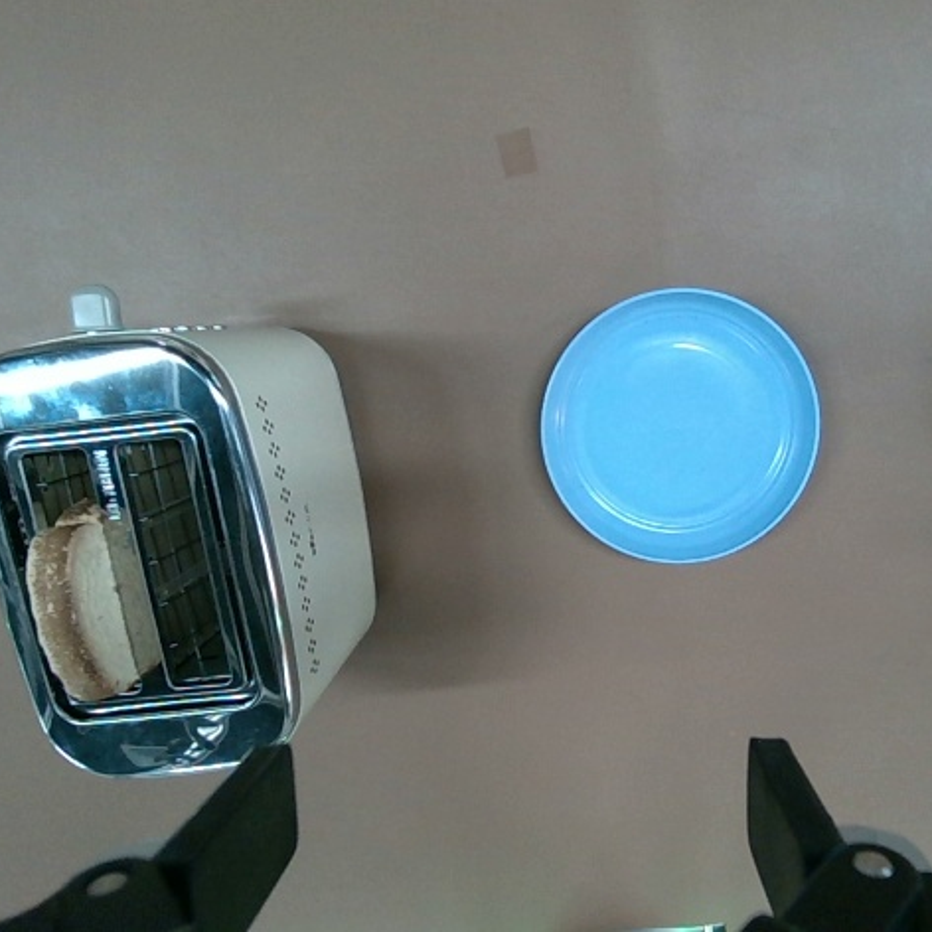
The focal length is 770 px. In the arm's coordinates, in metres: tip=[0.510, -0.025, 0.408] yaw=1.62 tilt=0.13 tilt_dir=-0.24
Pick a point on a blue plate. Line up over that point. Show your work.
Blue plate: pixel (680, 407)
Where the gripper would land: (580, 434)
Error right in the image: about 0.073 m
Error up in the image: about 0.017 m
Image right, in the arm's axes = (cos(yaw), sin(yaw)) = (cos(1.62), sin(1.62)) = (-0.049, 0.999)
Image up, in the arm's axes = (-sin(yaw), cos(yaw)) = (-0.999, -0.049)
Move = error right * image right + error up * image up = 0.073 * (-0.049, 0.999) + 0.017 * (-0.999, -0.049) = (-0.021, 0.072) m
New position = tip + move = (0.510, -0.025) + (-0.021, 0.072) = (0.489, 0.047) m
Length of the move = sqrt((-0.021)^2 + 0.072^2) = 0.075 m
Lined up already (within 0.02 m)? 0.075 >= 0.02, so no
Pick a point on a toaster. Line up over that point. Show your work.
Toaster: pixel (206, 439)
Where the gripper would land: (580, 434)
Error right in the image: about -0.189 m
Error up in the image: about 0.029 m
Image right, in the arm's axes = (cos(yaw), sin(yaw)) = (cos(1.62), sin(1.62)) = (-0.049, 0.999)
Image up, in the arm's axes = (-sin(yaw), cos(yaw)) = (-0.999, -0.049)
Move = error right * image right + error up * image up = -0.189 * (-0.049, 0.999) + 0.029 * (-0.999, -0.049) = (-0.020, -0.190) m
New position = tip + move = (0.510, -0.025) + (-0.020, -0.190) = (0.490, -0.215) m
Length of the move = sqrt((-0.020)^2 + (-0.190)^2) = 0.191 m
Lined up already (within 0.02 m)? 0.191 >= 0.02, so no
